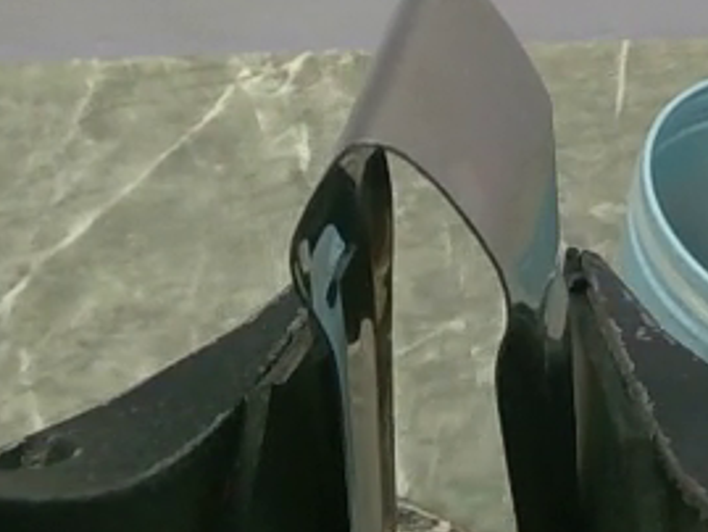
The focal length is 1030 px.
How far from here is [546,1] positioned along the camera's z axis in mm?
542

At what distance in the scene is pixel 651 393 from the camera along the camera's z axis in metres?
0.090

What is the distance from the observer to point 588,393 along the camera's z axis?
105mm

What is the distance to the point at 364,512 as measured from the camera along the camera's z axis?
0.440ft

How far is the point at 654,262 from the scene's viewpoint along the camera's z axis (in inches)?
10.68

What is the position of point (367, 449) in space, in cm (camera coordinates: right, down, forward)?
(0.2, 2.3, 13.3)

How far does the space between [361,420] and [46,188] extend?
38.8 cm

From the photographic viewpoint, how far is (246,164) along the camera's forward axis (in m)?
0.497

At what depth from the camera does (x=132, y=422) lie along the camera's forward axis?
89 mm

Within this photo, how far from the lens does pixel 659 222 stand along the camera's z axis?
0.869 feet

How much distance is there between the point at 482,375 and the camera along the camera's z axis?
0.421m

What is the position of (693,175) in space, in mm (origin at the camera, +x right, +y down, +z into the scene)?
(113, -30, 332)

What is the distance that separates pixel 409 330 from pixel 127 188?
0.150 metres

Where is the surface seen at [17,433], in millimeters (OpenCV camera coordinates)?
(-122, 60, 409)

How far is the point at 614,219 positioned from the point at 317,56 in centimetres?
18.4

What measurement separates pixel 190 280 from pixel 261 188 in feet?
0.195
